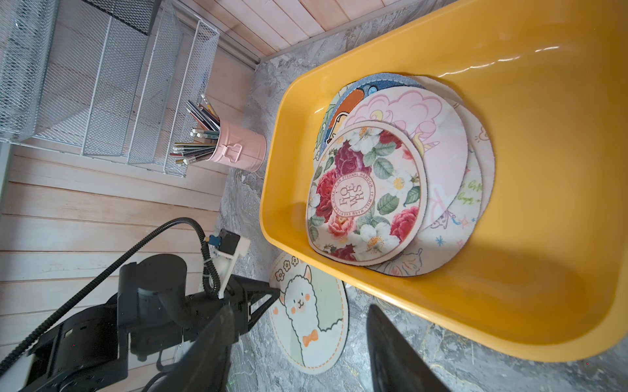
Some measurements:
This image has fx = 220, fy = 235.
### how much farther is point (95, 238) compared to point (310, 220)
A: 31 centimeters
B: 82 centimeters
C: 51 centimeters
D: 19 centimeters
D: 19 centimeters

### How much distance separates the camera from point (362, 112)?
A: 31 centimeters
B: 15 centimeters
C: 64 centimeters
A: 31 centimeters

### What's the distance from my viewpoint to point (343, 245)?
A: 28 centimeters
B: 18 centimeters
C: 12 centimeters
A: 28 centimeters

